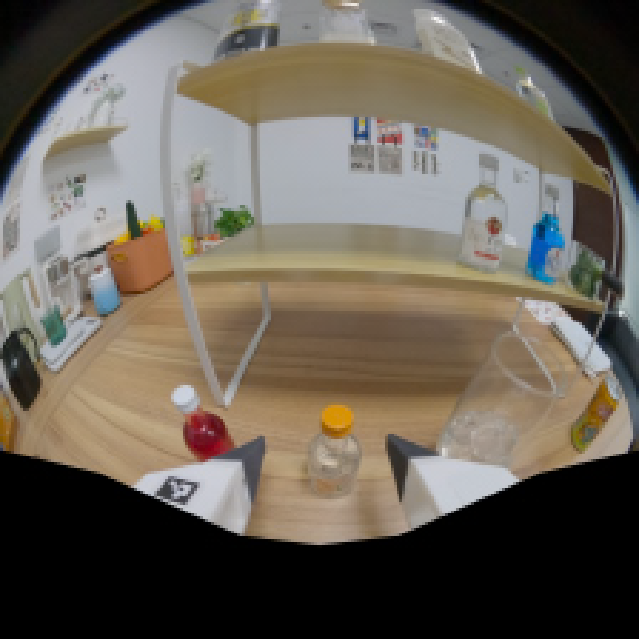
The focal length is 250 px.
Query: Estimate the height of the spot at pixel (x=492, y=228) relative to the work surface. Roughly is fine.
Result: It's 197 millimetres up.
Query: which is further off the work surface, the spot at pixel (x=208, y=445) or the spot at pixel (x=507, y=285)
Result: It's the spot at pixel (x=507, y=285).
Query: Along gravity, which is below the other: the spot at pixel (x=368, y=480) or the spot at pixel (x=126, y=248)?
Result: The spot at pixel (x=368, y=480) is lower.
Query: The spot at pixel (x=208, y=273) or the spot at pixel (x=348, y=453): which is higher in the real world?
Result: The spot at pixel (x=208, y=273) is higher.
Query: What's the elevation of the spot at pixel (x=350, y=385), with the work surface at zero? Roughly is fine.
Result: It's 0 millimetres up.
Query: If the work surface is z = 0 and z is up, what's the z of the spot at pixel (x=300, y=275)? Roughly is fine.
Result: It's 153 millimetres up.
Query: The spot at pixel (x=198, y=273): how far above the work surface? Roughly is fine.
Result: Its height is 156 millimetres.
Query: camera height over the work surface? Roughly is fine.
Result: The camera is at 212 millimetres.
